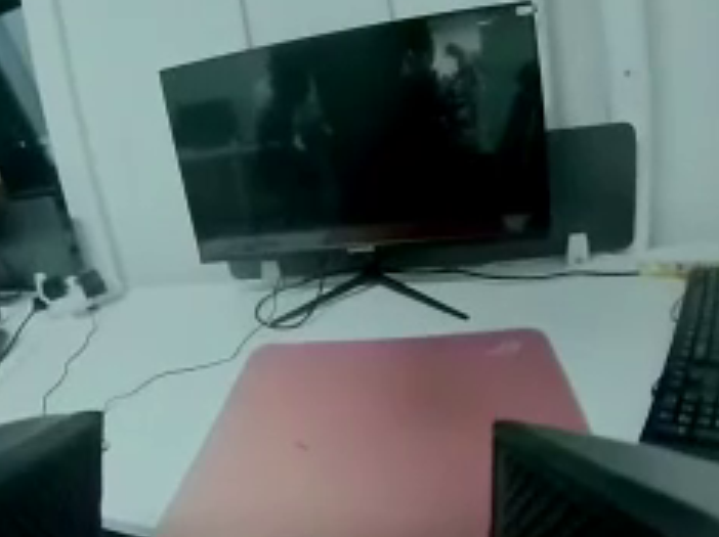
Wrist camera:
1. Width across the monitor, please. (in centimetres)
Approximately 36.2 cm.
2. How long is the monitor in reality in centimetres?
That's around 61.5 cm.
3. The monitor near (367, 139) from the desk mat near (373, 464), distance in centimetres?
Close to 47.2 cm.
